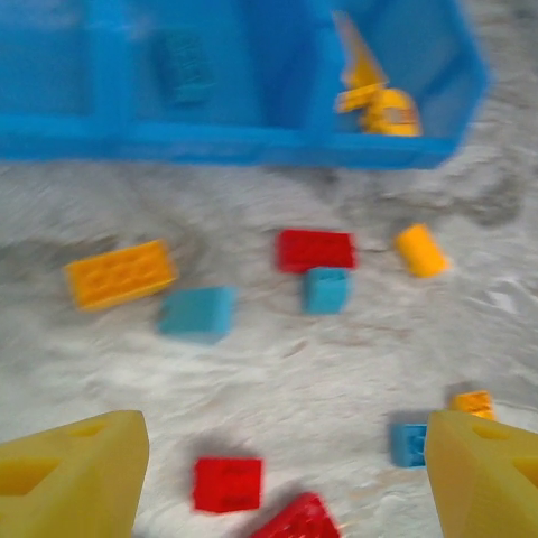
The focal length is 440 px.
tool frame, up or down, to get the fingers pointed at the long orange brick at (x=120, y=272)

Go down.

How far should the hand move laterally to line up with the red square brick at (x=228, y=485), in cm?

Something like 3.6 centimeters to the left.

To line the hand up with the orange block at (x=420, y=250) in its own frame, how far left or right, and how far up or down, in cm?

To line the gripper up with the orange block at (x=420, y=250) in its own frame, it should move 12.0 centimeters to the right and 8.1 centimeters down.

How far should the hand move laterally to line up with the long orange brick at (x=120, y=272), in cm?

Something like 11.1 centimeters to the left.

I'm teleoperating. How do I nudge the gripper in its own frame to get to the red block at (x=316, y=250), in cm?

Measured from the fingertips in the end effector's frame, the red block at (x=316, y=250) lies 2.5 centimeters to the right, 6.8 centimeters down and 26.1 centimeters forward.

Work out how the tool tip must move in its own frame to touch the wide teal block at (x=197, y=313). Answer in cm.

Measured from the fingertips in the end effector's frame, the wide teal block at (x=197, y=313) lies 5.8 centimeters to the left, 8.0 centimeters down and 18.1 centimeters forward.

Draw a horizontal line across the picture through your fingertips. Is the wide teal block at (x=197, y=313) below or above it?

The wide teal block at (x=197, y=313) appears above the fingertips in the picture.

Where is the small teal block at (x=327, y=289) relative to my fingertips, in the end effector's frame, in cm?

The gripper should go 3.3 centimeters to the right, 9.0 centimeters down and 23.5 centimeters forward.

